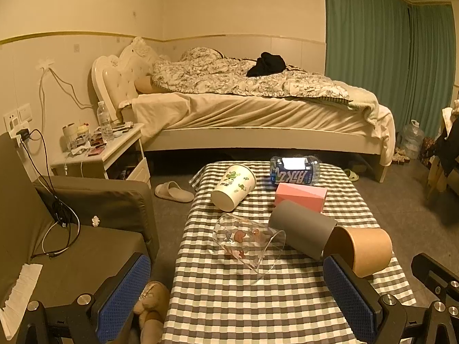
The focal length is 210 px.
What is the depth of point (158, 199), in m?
1.308
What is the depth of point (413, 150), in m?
1.871
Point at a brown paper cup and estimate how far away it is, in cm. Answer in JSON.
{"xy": [366, 248], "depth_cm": 24.4}
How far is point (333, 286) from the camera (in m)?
0.096
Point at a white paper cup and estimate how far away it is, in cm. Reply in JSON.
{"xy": [237, 182], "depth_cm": 41.1}
